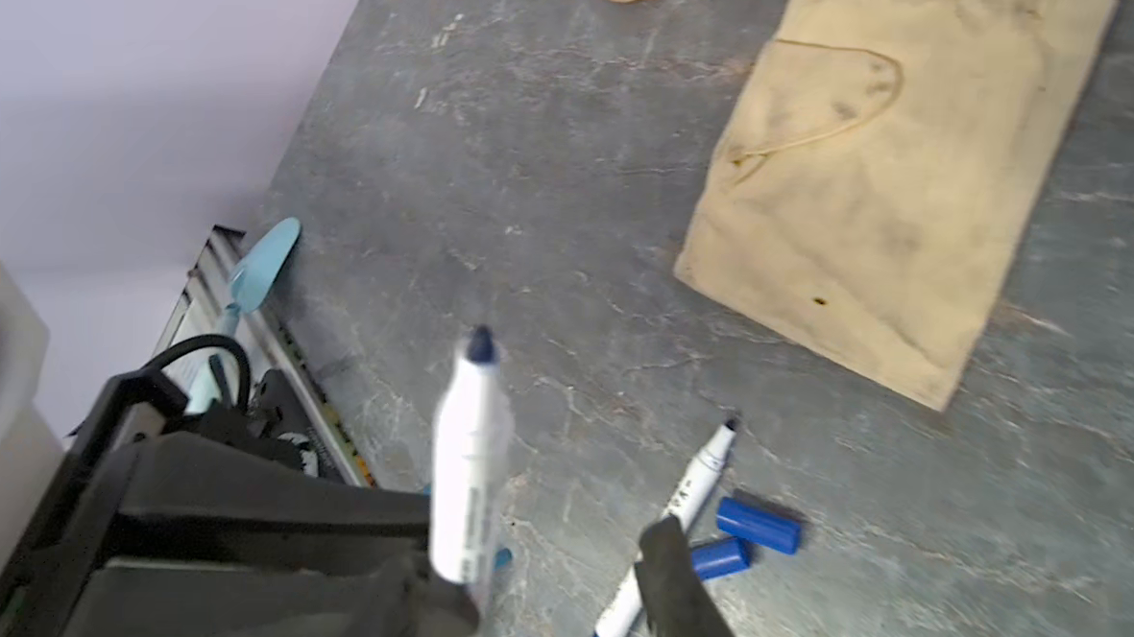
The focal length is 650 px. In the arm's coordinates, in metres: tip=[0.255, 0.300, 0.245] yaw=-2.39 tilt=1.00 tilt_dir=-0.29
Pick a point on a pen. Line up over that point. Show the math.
Pen: pixel (475, 424)
Spot straight below the gripper: (878, 514)
Error right in the picture ≈ -0.012 m
Error up in the picture ≈ 0.024 m
Picture right, in the arm's axes = (cos(yaw), sin(yaw)) = (cos(-2.39), sin(-2.39)) = (-0.731, -0.683)
Picture up, in the arm's axes = (-sin(yaw), cos(yaw)) = (0.683, -0.731)
Move = error right × picture right + error up × picture up = -0.012 × (-0.731, -0.683) + 0.024 × (0.683, -0.731) = (0.025, -0.009) m
Goal = tip + move = (0.255, 0.300) + (0.025, -0.009) = (0.280, 0.291) m
Distance to move = √(0.025² + (-0.009)²) = 0.027 m
Lined up to begin with (within 0.02 m)? 0.027 ≥ 0.02, so no
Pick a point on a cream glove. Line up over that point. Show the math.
Cream glove: pixel (884, 153)
Spot straight below the gripper: (878, 514)
Error right in the picture ≈ 0.028 m
Error up in the picture ≈ 0.143 m
Picture right, in the arm's axes = (cos(yaw), sin(yaw)) = (cos(-2.39), sin(-2.39)) = (-0.731, -0.683)
Picture up, in the arm's axes = (-sin(yaw), cos(yaw)) = (0.683, -0.731)
Move = error right × picture right + error up × picture up = 0.028 × (-0.731, -0.683) + 0.143 × (0.683, -0.731) = (0.077, -0.124) m
Goal = tip + move = (0.255, 0.300) + (0.077, -0.124) = (0.332, 0.176) m
Distance to move = √(0.077² + (-0.124)²) = 0.146 m
Lined up to begin with (within 0.02 m)? 0.146 ≥ 0.02, so no
